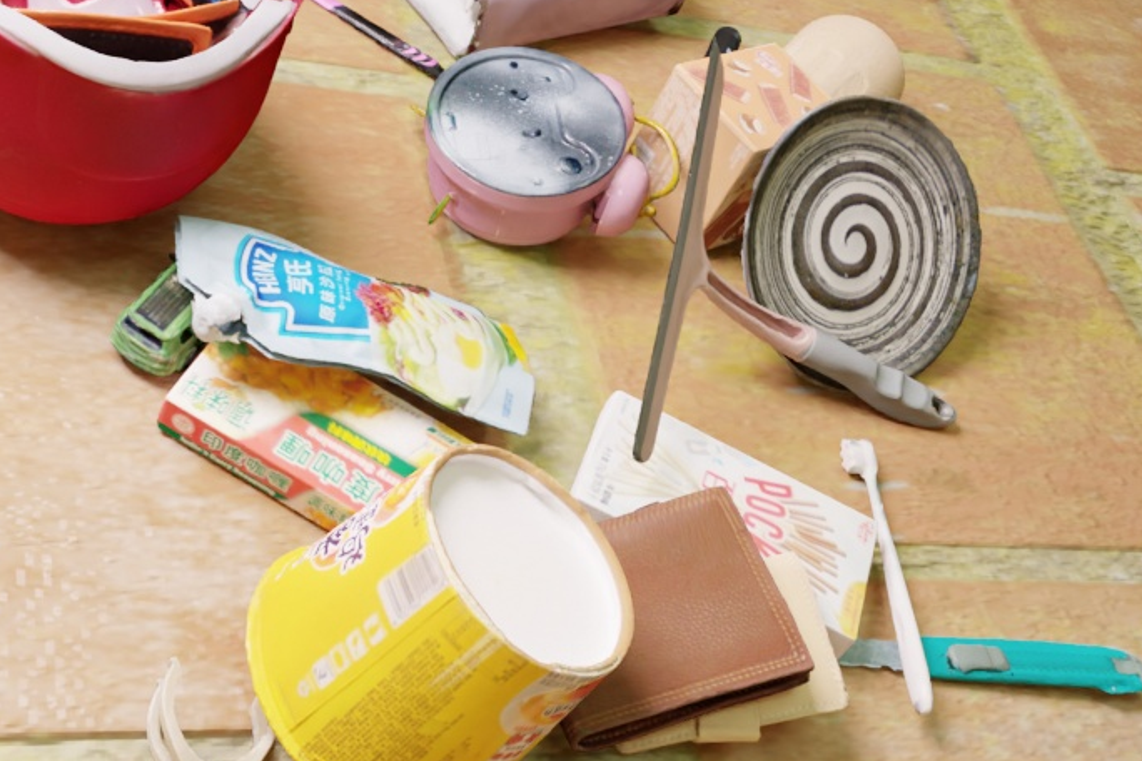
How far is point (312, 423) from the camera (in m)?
0.740
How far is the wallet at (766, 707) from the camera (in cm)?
72.7
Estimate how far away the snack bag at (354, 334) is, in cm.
77.3
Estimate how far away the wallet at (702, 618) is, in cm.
71.1
